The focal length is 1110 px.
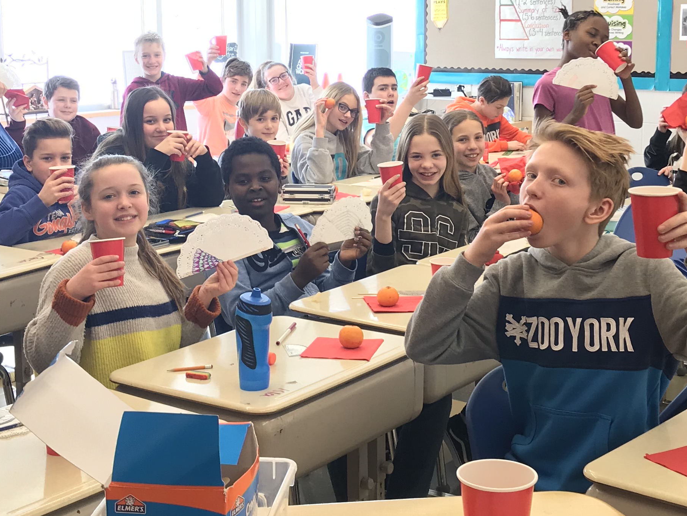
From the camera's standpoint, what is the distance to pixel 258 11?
34.2 feet

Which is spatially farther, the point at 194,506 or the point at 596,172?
the point at 596,172

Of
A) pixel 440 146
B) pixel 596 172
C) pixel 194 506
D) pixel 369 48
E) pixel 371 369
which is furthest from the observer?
pixel 369 48

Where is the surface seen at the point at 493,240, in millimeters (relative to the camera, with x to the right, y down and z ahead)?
(288, -35, 2140)

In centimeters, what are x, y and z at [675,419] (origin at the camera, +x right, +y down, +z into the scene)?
(65, 31, 219)

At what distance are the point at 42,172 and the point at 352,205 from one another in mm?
1750

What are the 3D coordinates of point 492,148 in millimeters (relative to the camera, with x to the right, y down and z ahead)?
(818, -603, 6090)

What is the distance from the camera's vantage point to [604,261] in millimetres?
2282

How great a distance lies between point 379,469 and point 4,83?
128 inches

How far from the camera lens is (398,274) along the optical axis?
11.8 feet

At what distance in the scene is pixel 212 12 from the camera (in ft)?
33.3

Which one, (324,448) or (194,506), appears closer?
(194,506)

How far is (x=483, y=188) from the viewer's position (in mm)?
4188

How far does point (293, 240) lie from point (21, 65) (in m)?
5.37

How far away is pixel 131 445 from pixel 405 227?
2664 millimetres

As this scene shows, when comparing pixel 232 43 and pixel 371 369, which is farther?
pixel 232 43

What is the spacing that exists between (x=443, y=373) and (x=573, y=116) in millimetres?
1915

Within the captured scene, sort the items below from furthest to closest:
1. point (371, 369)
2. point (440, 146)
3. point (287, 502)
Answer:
point (440, 146)
point (371, 369)
point (287, 502)

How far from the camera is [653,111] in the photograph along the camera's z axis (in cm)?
778

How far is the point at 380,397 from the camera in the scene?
2.79 metres

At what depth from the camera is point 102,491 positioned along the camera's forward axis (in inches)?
81.7

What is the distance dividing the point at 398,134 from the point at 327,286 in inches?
105

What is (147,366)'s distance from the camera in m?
2.69
